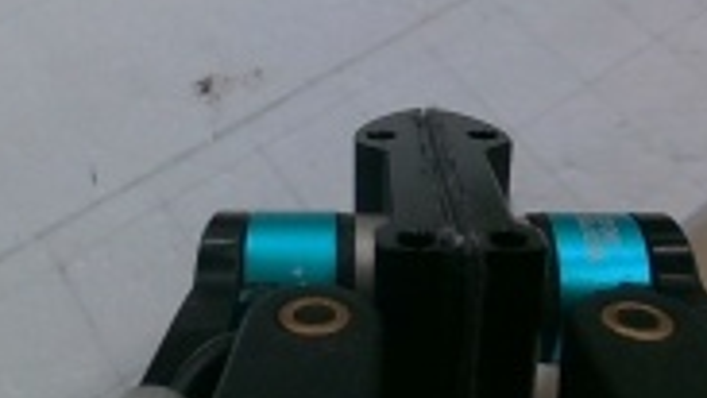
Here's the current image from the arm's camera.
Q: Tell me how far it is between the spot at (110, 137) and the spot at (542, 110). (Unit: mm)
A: 80 millimetres
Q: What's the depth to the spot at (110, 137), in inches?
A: 6.0 inches
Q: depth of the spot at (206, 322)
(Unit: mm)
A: 81 millimetres
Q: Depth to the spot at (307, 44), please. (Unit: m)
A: 0.165 metres
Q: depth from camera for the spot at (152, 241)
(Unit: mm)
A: 142 millimetres
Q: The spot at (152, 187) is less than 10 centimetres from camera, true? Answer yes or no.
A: no
